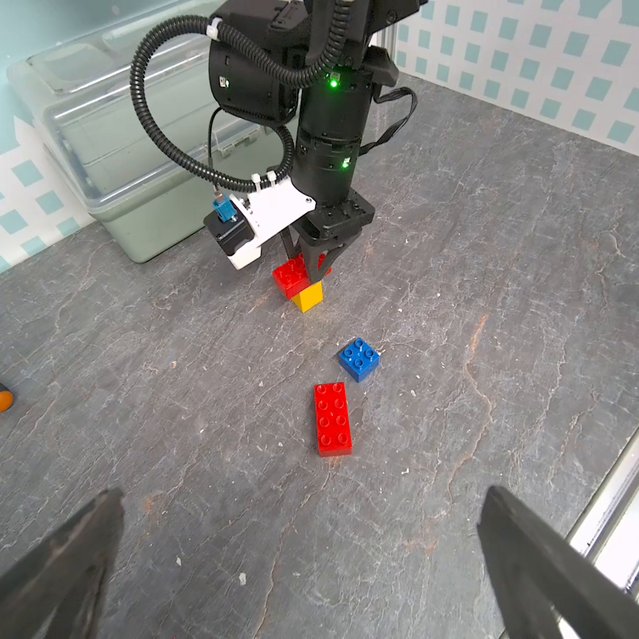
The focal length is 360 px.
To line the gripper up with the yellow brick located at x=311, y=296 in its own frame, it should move 1.5 cm to the right and 9.3 cm down.
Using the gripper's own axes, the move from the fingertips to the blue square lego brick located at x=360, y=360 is 6.6 cm to the right, 12.7 cm down and 25.1 cm forward.
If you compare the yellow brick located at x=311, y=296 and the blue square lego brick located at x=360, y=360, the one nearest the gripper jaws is the blue square lego brick.
